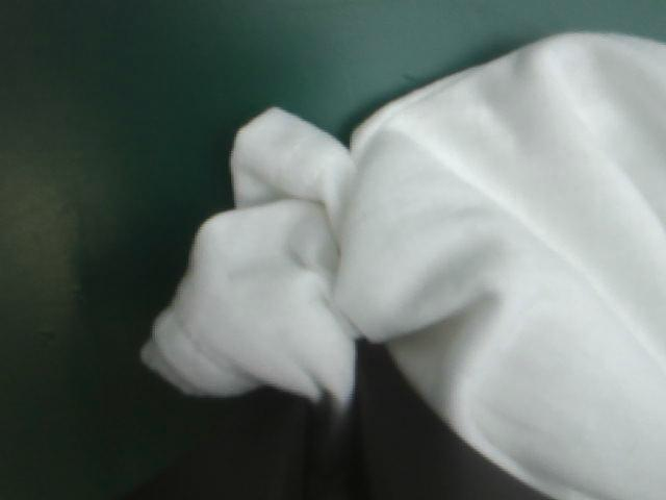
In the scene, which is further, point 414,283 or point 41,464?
point 41,464

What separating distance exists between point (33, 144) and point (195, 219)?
36mm

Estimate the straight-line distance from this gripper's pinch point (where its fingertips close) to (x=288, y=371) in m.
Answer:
0.03

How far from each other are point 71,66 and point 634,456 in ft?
0.46

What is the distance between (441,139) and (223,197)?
0.05 m

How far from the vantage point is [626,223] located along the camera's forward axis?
110mm

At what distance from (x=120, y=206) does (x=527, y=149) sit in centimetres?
9.0

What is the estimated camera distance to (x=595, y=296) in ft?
0.36

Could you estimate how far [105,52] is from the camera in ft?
0.35

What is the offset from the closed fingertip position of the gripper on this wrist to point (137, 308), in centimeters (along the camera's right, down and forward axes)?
(-4.7, -1.1, 0.4)

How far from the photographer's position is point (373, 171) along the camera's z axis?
0.348ft

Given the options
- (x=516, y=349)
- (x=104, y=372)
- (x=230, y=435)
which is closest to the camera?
(x=230, y=435)

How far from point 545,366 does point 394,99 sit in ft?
0.21

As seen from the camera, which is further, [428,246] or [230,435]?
[428,246]

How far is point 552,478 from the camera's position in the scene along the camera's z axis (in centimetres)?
10.6

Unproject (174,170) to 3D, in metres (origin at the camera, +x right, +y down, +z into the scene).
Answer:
(-0.034, -0.012, 0.115)

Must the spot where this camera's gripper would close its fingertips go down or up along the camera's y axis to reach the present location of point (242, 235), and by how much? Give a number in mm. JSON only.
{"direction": "up", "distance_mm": 29}

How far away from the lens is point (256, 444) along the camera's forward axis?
0.07m

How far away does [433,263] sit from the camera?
0.334 ft

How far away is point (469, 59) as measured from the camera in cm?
11.5

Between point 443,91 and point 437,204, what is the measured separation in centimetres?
2.5

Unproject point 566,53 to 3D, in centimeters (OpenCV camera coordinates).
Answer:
(4.9, -3.5, 10.6)

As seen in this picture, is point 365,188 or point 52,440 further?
point 52,440

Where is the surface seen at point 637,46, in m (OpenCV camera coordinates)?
(0.063, -0.037, 0.107)

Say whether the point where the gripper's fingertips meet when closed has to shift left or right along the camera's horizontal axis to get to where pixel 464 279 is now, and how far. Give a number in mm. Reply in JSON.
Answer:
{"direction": "right", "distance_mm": 25}

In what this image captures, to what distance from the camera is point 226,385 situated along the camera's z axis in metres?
0.10

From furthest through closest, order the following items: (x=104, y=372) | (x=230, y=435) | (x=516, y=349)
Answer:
(x=104, y=372) → (x=516, y=349) → (x=230, y=435)
